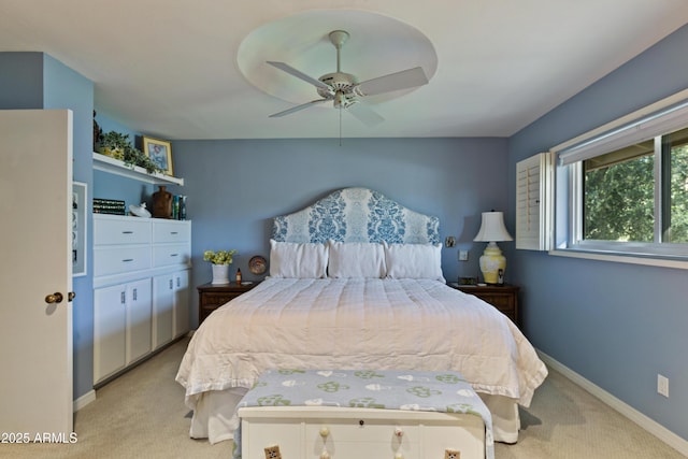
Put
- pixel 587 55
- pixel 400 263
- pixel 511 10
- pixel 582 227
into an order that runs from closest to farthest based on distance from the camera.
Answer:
1. pixel 511 10
2. pixel 587 55
3. pixel 582 227
4. pixel 400 263

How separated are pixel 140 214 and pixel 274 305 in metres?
2.02

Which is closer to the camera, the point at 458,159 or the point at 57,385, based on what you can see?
the point at 57,385

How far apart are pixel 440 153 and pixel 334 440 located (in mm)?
3374

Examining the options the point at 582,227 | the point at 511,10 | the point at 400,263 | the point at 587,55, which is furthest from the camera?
the point at 400,263

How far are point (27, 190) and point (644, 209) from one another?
389 cm

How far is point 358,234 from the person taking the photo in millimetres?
4074

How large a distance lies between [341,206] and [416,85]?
6.87 ft

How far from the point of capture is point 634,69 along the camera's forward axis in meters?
2.26

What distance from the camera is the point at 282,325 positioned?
2.02 meters

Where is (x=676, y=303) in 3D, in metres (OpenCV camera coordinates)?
(1.89, 0.42, 2.00)

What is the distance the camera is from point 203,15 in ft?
6.06

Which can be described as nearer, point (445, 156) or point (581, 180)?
point (581, 180)

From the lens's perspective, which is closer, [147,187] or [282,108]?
[282,108]

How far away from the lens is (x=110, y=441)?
81.9 inches

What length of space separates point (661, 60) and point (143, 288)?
4223 mm

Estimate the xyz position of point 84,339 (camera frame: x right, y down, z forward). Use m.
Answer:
(-1.86, 0.79, 2.53)

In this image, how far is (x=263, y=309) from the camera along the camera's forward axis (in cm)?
214

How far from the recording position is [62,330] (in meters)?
2.02

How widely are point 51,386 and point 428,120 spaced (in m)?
3.54

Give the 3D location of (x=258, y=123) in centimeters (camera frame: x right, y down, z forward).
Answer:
(-87, -108, 360)

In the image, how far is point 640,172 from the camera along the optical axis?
2459mm

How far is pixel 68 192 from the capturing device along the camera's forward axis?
2035mm
